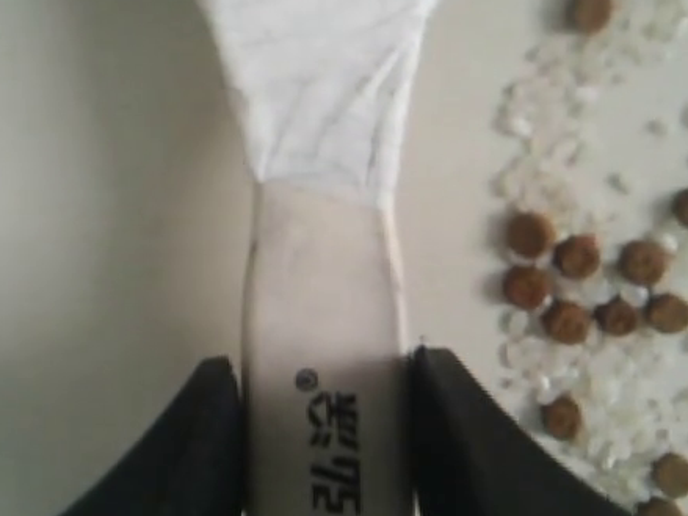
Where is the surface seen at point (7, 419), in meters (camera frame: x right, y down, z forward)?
(-0.068, 0.032, 0.157)

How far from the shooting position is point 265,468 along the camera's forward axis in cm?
10.0

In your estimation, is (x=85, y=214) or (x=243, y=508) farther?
(x=85, y=214)

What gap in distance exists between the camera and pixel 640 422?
0.151 metres

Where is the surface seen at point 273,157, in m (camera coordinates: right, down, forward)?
(-0.009, -0.013, 0.100)

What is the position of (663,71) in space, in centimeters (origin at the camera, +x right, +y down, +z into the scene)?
(5.4, -3.2, 13.2)

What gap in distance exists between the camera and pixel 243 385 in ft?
0.342

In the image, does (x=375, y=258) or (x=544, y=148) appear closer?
(x=375, y=258)

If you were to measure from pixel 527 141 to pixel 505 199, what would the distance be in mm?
11

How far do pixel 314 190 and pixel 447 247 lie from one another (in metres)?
0.048

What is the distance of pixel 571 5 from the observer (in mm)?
129

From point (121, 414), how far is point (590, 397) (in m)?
0.091

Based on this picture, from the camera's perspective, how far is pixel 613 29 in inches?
5.10

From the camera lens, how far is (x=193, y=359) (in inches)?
5.97

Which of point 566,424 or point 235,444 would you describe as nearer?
point 235,444

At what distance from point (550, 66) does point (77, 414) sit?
11.2cm

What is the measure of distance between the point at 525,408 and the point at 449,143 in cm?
5.3

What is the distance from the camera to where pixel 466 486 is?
3.30 inches

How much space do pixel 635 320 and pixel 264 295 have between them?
7.5 cm

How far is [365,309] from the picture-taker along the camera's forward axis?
4.06 inches

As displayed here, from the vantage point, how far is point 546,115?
0.441ft
